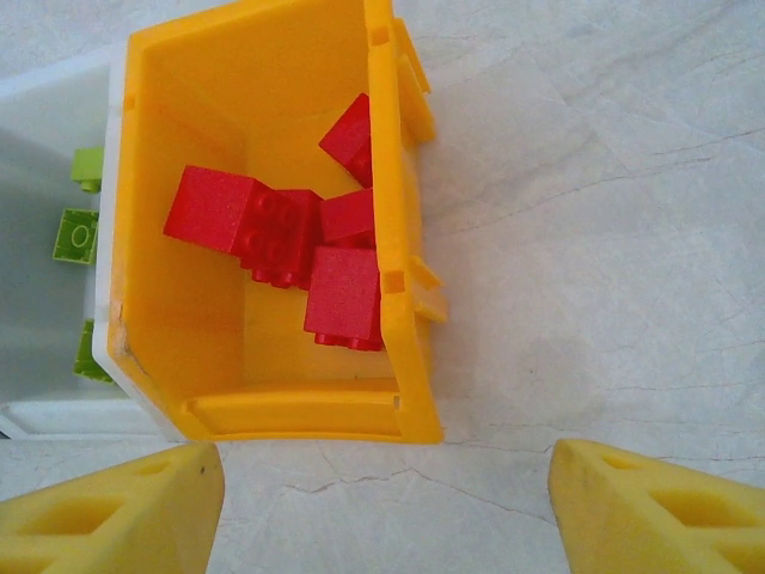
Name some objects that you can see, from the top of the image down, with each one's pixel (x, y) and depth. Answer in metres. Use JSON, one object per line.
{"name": "yellow plastic bin", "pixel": [246, 86], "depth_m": 0.224}
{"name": "white plastic bin", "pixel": [47, 114], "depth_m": 0.243}
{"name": "red toy block", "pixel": [348, 141], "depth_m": 0.211}
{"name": "green toy block", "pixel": [86, 170], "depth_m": 0.263}
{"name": "red toy block", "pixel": [215, 209], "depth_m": 0.187}
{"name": "red toy block", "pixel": [347, 220], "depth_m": 0.205}
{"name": "green toy block", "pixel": [77, 237], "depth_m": 0.274}
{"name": "red toy block", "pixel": [287, 262], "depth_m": 0.208}
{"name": "red toy block", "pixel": [343, 298], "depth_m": 0.198}
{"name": "green toy block", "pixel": [85, 365], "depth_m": 0.257}

